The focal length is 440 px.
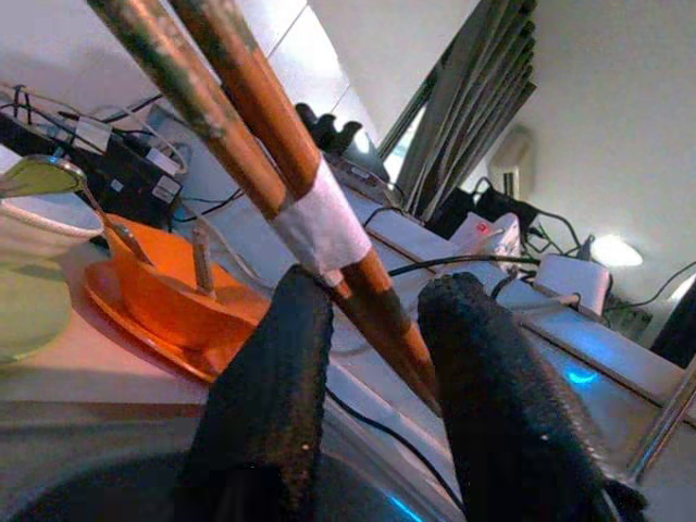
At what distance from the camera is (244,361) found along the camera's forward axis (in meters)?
0.07

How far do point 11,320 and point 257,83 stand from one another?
242 mm

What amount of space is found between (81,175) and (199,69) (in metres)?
0.14

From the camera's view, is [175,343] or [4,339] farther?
[175,343]

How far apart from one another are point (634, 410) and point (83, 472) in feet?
1.47

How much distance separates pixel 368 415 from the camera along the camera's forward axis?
0.50 m

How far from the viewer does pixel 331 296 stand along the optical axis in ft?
0.31

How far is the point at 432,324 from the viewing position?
0.09m

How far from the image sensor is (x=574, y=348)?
0.44 m

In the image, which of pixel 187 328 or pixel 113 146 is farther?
pixel 113 146

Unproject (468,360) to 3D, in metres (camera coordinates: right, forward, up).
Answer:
(0.020, 0.074, -0.018)

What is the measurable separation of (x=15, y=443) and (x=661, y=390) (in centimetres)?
47.7

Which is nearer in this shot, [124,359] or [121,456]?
[121,456]

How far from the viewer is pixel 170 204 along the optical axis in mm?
686

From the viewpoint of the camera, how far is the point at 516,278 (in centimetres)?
46.7

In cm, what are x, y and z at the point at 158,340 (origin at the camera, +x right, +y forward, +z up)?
(-15.0, 34.5, -6.6)

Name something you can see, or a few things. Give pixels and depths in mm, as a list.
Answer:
- chopsticks [266,151]: 72 mm

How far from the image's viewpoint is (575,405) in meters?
0.06
